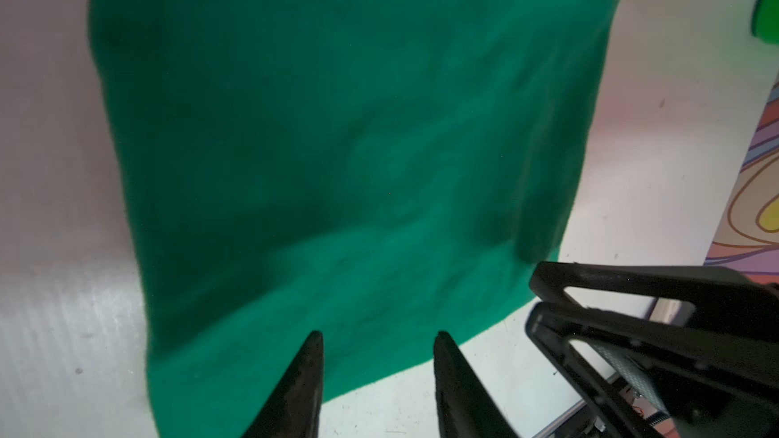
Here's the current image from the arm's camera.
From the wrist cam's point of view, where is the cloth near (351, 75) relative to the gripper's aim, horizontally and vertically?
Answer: 0.8 centimetres to the left, then 7.2 centimetres up.
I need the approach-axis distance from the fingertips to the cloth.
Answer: Around 4.3 centimetres.
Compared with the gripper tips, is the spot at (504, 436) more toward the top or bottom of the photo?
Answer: Bottom.
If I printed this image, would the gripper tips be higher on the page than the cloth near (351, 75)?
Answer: No.
